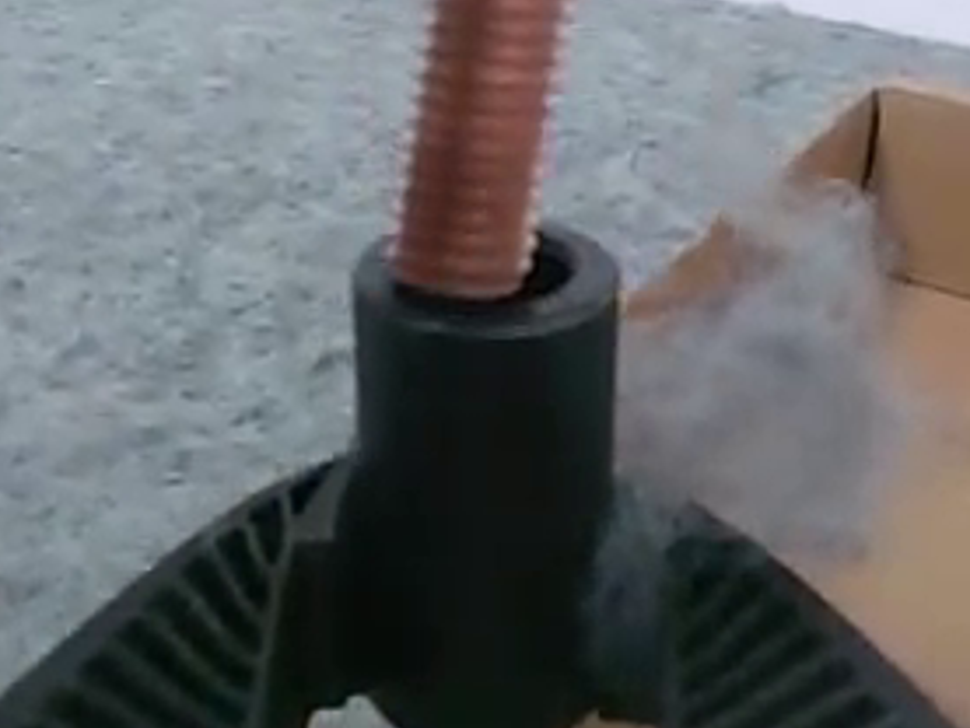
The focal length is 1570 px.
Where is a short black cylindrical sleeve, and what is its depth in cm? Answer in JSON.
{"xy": [481, 435], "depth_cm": 10.6}
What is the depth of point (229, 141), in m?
0.390
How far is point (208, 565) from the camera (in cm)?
11.2
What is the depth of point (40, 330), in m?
0.294
